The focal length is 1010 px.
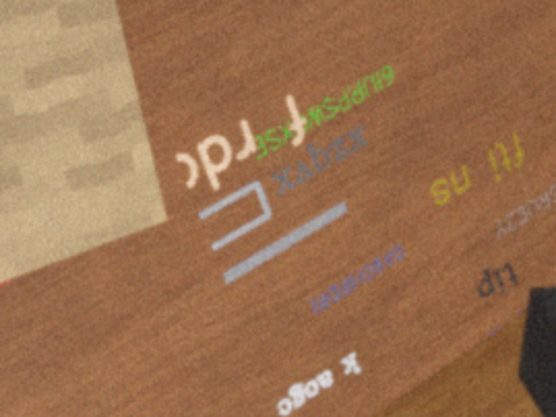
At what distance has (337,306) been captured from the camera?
1.820ft

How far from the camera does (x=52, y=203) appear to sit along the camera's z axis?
45.6 centimetres

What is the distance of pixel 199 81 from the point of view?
48.7 cm

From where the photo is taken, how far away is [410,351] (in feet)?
1.93

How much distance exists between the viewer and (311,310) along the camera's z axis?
54.6 centimetres
